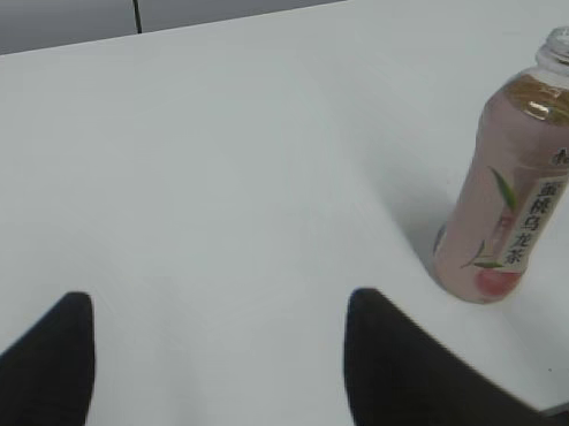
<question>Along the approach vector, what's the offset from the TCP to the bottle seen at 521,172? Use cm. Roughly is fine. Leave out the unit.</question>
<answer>22</answer>
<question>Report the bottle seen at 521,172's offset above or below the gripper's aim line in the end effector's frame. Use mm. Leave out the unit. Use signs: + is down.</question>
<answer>49</answer>
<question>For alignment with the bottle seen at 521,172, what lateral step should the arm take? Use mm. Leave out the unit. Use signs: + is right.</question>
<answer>181</answer>
